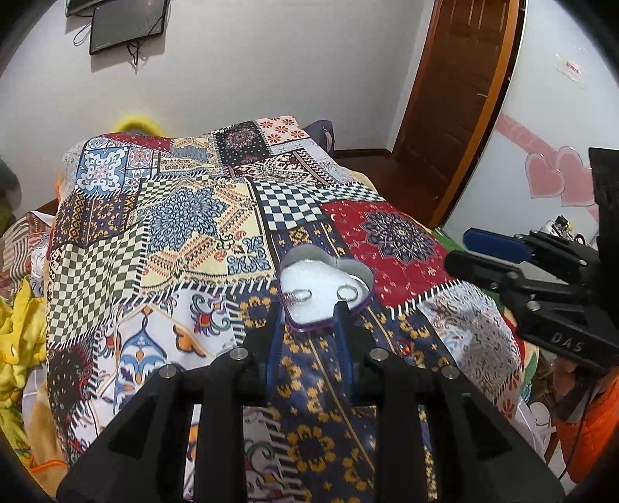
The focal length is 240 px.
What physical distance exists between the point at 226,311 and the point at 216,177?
0.37 meters

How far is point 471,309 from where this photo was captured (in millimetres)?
237

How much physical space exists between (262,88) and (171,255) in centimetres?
132.0

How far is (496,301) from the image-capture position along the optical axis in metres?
0.26

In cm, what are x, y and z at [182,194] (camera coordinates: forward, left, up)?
(32.5, 20.0, 8.5)

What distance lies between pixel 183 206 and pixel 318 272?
0.722 ft

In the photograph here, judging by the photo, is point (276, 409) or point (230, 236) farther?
point (230, 236)

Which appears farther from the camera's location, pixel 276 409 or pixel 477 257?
pixel 276 409

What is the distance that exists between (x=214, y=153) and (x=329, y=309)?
594 mm

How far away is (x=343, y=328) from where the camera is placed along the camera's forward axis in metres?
0.10

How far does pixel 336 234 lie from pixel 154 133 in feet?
4.09

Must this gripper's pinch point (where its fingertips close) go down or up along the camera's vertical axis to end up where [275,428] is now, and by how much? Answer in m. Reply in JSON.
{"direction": "down", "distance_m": 0.096}

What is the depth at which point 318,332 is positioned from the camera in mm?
226

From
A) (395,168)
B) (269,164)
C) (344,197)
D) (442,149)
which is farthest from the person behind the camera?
(395,168)

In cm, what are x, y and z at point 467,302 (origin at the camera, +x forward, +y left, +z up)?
(24.4, -19.5, -6.7)

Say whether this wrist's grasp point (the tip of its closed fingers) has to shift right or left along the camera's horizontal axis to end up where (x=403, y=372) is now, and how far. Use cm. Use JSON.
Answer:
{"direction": "right", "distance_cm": 3.1}

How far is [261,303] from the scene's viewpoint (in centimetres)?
24.6

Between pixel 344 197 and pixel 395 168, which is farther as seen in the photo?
pixel 395 168

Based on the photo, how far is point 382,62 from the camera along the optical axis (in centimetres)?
133.5

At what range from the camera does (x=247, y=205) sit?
0.33 meters

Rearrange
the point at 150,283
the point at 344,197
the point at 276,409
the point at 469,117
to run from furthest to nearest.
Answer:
the point at 469,117 > the point at 344,197 > the point at 150,283 > the point at 276,409

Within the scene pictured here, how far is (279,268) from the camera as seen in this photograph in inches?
9.56

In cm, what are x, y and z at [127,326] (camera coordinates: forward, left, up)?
(16.5, 17.1, -7.2)

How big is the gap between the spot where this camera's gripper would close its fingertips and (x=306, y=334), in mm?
105

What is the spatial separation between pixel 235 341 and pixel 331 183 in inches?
15.57

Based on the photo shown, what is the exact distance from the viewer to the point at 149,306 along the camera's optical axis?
7.84 inches

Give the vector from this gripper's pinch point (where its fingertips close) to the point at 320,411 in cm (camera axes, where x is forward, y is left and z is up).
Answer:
(3.7, -0.9, -10.3)
